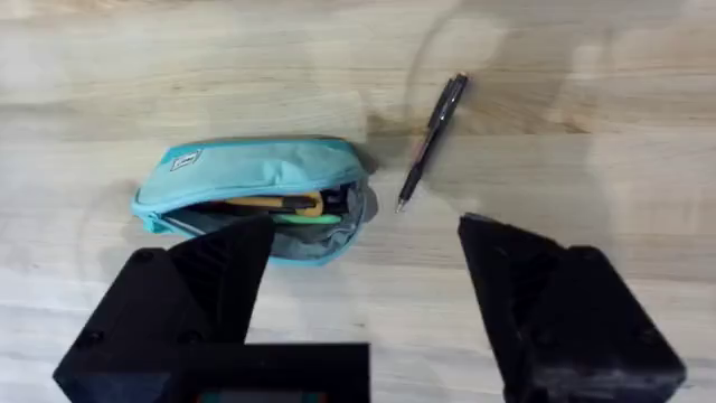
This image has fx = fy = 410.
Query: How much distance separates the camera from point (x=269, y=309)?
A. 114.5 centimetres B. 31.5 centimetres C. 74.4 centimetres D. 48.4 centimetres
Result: D
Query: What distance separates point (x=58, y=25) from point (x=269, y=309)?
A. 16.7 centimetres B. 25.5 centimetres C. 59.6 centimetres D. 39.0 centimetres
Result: D
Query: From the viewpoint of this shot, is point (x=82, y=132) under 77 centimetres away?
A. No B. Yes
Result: B
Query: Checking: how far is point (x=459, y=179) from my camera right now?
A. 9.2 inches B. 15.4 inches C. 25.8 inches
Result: B
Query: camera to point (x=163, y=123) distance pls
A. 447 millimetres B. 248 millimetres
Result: A
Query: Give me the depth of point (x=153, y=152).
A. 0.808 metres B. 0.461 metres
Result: B
